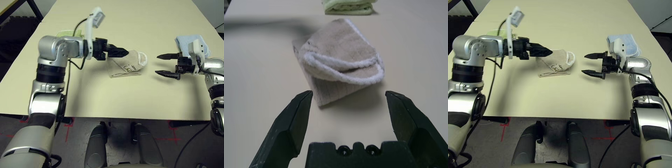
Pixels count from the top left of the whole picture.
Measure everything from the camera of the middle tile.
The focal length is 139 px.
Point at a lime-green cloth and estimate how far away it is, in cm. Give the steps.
Pixel: (348, 6)
Opposite edges: (323, 7), (372, 7)
Apparent size = 372 - 323 = 49 px
True size ≈ 15.0 cm
Distance from the camera = focal length * true size / apparent size = 139 * 15.0 / 49 = 42.6 cm
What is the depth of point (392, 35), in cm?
35.6
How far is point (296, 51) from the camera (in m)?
0.266
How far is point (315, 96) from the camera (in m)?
0.194
